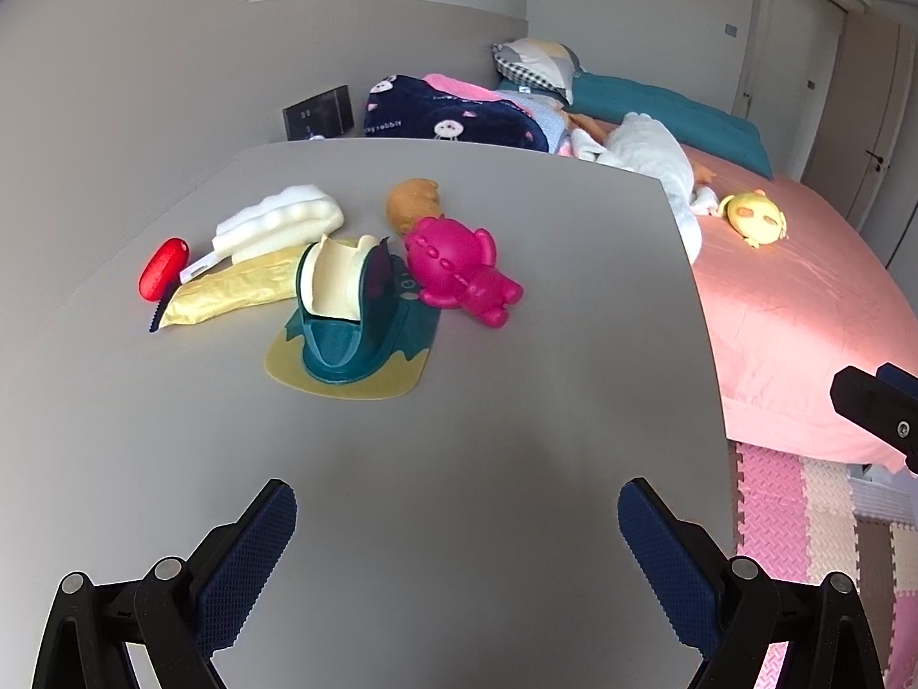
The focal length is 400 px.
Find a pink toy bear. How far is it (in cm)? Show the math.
Position in the image: (458, 270)
Edge pixels: (405, 249), (523, 290)
Span in pixels = sqrt((523 - 405)^2 + (290 - 249)^2) = 125 px
Physical span ≈ 6.0 cm
Depth = focal length * physical span / span in pixels = 400 * 6.0 / 125 = 19.2 cm
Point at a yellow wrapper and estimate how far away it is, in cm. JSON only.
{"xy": [231, 290], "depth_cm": 19.0}
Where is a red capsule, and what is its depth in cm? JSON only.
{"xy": [163, 270], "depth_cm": 19.7}
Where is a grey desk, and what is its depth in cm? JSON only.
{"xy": [521, 390], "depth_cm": 17.2}
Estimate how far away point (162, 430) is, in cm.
15.3
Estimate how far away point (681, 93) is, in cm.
191.4
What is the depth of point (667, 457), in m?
0.151
